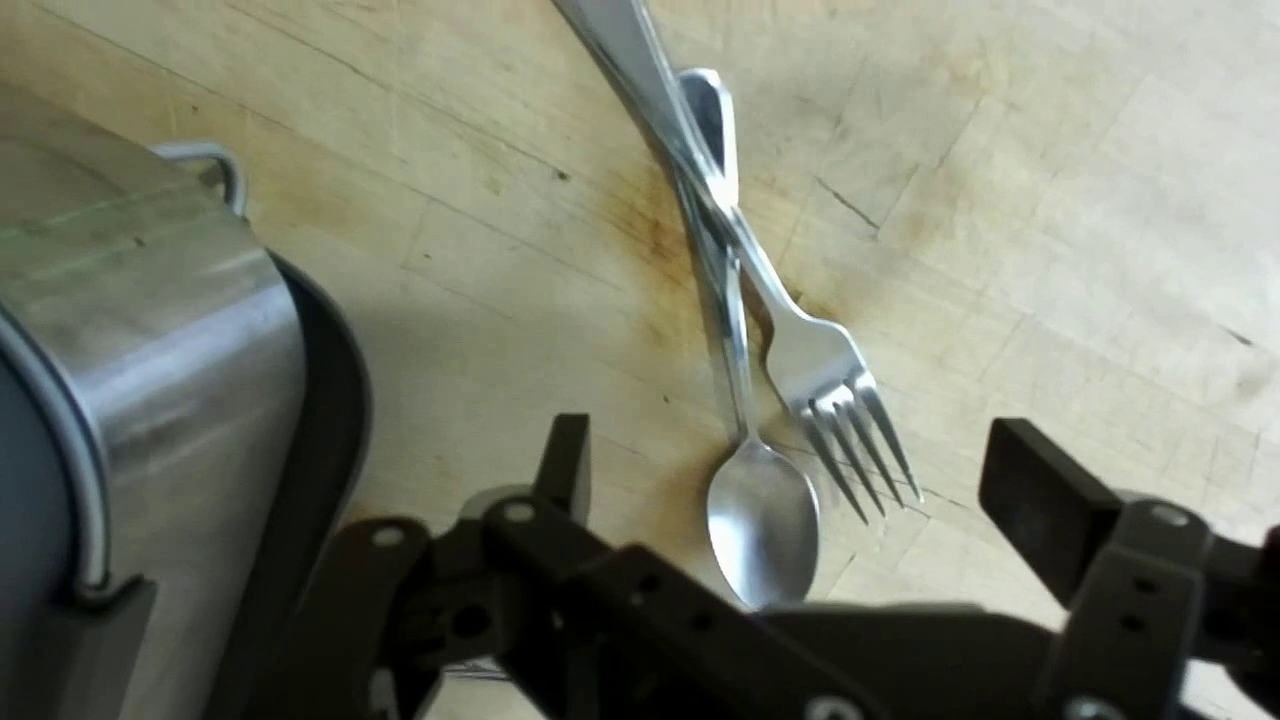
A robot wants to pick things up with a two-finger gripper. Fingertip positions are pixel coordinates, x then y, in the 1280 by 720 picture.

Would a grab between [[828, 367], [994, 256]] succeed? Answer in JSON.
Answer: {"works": false, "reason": "misses"}

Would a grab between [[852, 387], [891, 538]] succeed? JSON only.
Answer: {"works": false, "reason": "slips"}

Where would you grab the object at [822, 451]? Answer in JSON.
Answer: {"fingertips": [[799, 488], [933, 423]]}

